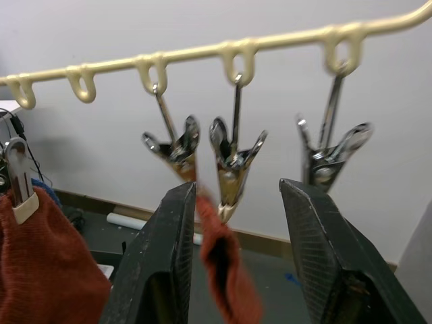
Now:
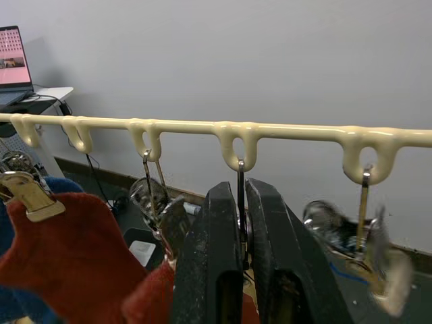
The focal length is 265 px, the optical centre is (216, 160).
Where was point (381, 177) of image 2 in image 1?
moved
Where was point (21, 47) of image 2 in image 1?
out of view
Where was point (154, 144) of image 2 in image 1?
moved
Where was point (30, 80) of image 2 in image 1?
out of view
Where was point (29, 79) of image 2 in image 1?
out of view
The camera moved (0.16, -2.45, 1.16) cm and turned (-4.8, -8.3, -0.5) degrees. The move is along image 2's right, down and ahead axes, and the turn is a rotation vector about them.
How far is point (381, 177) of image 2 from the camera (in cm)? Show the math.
In image 1: it moved, so can't triangulate
Depth: about 10.5 cm
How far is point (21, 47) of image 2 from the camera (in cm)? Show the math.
In image 1: out of view, so can't triangulate
Depth: about 97.0 cm
